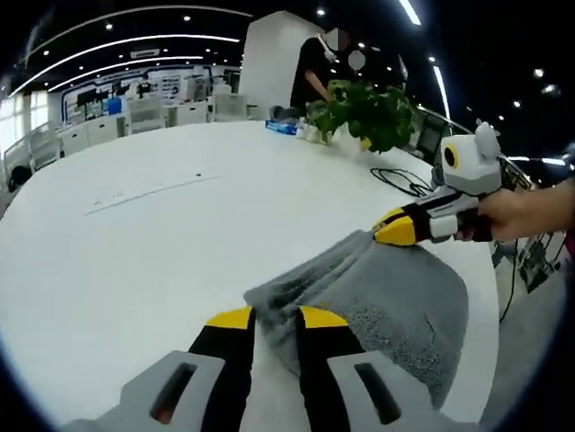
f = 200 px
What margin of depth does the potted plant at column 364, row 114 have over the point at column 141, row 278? around 36.3cm
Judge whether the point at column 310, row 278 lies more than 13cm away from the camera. yes
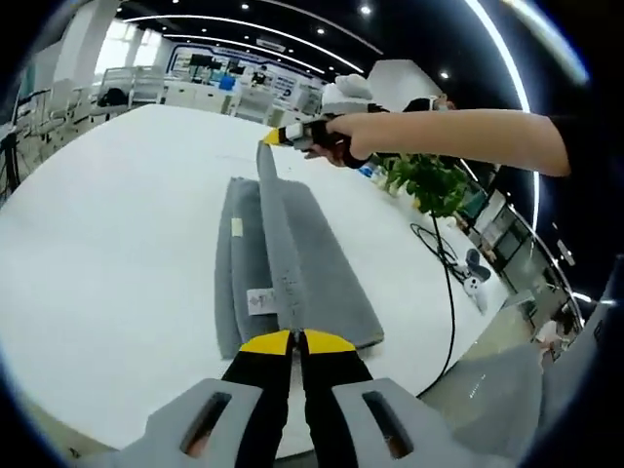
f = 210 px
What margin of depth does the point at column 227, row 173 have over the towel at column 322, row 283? around 14.3cm
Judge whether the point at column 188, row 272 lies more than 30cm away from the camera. no
